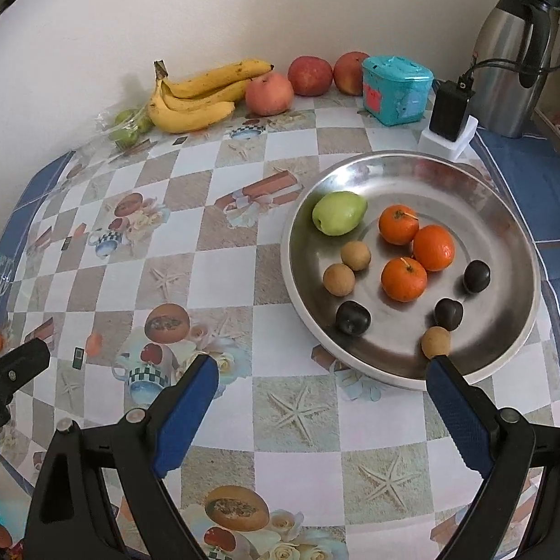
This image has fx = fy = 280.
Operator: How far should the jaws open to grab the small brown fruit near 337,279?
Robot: Around 1.1 inches
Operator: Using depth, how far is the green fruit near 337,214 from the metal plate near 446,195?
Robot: Around 5.2 inches
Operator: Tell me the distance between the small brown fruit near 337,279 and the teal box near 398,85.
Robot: Around 10.4 inches
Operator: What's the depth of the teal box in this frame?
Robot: Around 10.9 inches
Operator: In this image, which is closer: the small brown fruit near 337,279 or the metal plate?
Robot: The small brown fruit
